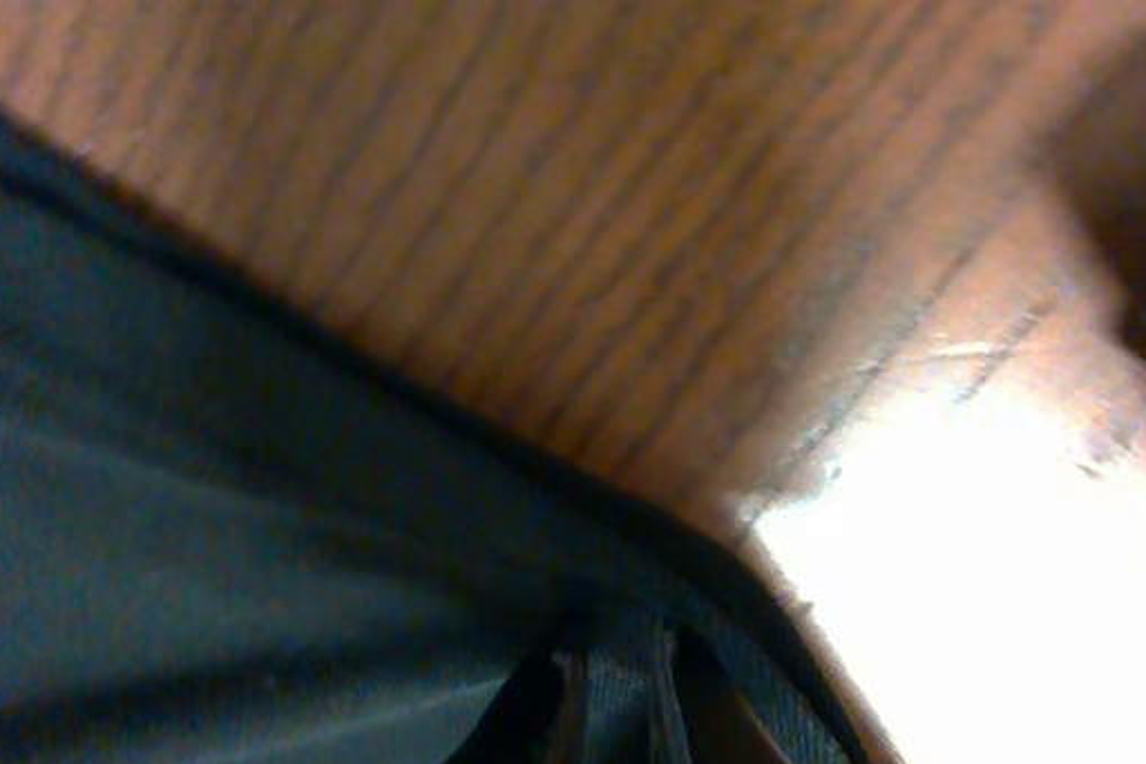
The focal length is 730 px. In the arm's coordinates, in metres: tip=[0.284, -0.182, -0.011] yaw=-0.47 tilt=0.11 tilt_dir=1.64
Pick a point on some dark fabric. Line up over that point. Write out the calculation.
Dark fabric: at (253, 566)
Going straight down, the gripper lands at: (619, 664)
Gap right in the picture ≈ -0.049 m
Gap up in the picture ≈ 0.011 m
Picture right, in the arm's axes = (cos(yaw), sin(yaw)) = (cos(-0.47), sin(-0.47)) = (0.892, -0.453)
Picture up, in the arm's axes = (-sin(yaw), cos(yaw)) = (0.453, 0.892)
Move = gap right × picture right + gap up × picture up = -0.049 × (0.892, -0.453) + 0.011 × (0.453, 0.892) = (-0.039, 0.032) m
Goal = tip + move = (0.284, -0.182) + (-0.039, 0.032) = (0.245, -0.150) m
Distance to move = √((-0.039)² + 0.032²) = 0.050 m
Lined up to begin with (within 0.02 m)? 0.050 ≥ 0.02, so no
